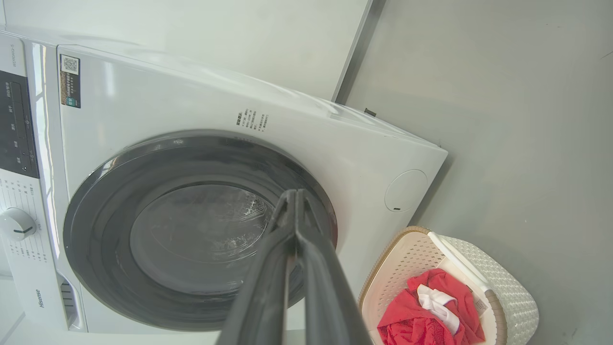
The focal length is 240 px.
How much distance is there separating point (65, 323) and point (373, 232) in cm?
78.0

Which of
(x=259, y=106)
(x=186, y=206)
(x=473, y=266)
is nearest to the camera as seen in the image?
(x=473, y=266)

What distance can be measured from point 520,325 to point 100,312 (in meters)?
0.782

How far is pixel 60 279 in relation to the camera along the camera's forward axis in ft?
1.594

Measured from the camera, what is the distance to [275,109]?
388 millimetres

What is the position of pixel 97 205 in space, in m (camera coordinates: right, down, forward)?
(-0.332, 0.022, 0.365)

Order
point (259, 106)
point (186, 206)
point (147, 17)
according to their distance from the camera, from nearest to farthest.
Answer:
1. point (259, 106)
2. point (186, 206)
3. point (147, 17)

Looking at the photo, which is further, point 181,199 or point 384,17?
point 384,17

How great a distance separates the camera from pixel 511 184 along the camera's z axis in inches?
15.92

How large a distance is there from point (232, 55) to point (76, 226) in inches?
28.83

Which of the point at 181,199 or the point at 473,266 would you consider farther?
the point at 181,199

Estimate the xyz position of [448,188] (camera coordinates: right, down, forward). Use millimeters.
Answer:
(317, -8, 526)

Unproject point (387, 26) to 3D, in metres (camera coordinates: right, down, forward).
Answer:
(0.293, -0.600, 0.842)

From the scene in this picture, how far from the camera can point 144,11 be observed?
2.383 ft

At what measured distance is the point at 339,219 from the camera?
51.5 cm

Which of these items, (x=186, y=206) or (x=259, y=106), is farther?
(x=186, y=206)

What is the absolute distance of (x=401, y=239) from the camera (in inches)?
17.95

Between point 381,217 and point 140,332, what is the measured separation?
25.52 inches

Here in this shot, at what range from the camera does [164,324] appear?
0.519 meters

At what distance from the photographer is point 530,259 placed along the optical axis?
364 millimetres

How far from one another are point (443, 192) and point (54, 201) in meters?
0.771

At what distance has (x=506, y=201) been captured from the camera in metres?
0.409

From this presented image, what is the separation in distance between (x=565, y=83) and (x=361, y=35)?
78.2 cm
